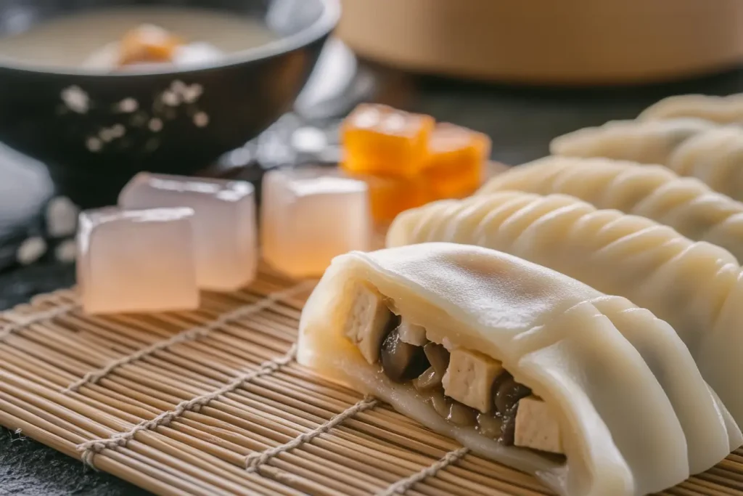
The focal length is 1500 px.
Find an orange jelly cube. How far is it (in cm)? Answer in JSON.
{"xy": [384, 141], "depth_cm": 38.5}
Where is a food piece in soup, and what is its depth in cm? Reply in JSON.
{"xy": [148, 45], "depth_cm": 39.5}
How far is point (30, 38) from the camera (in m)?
0.41
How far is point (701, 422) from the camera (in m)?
0.29
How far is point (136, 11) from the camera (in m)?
0.44
